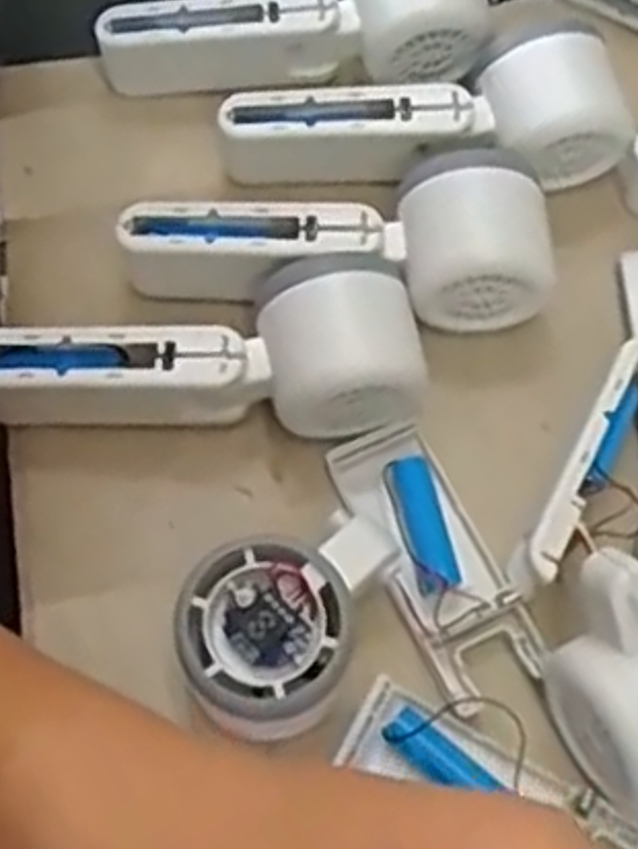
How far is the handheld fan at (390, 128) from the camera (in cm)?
50.7
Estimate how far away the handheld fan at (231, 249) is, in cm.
48.5
